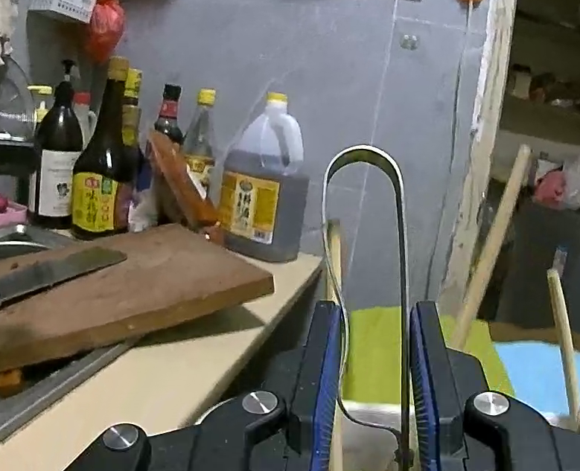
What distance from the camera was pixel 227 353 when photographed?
1.317ft

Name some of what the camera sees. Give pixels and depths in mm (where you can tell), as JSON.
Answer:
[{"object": "cutting board", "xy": [108, 292], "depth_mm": 411}, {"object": "wooden stick", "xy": [336, 262]}, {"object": "bent metal utensil handle", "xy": [398, 232]}]

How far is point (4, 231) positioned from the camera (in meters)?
0.591

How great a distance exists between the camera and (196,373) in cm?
35.7

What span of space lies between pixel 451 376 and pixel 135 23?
893mm

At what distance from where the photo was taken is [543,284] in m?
1.162

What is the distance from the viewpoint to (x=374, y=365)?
0.377 m

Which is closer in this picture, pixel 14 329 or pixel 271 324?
pixel 14 329

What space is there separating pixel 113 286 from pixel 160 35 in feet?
1.817

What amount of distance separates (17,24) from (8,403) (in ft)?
2.057

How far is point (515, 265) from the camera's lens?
4.644ft

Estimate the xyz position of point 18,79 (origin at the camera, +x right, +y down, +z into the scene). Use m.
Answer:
(-0.472, -0.244, 0.645)

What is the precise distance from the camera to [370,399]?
32.3 centimetres

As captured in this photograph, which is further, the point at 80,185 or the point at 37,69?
the point at 37,69

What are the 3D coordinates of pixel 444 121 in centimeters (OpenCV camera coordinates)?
(24.5, -18.3, 69.0)

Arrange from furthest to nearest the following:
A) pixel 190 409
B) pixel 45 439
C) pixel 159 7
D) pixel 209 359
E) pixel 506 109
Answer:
pixel 506 109, pixel 159 7, pixel 209 359, pixel 190 409, pixel 45 439

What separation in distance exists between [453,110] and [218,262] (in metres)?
0.455

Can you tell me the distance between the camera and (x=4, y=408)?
25.0cm
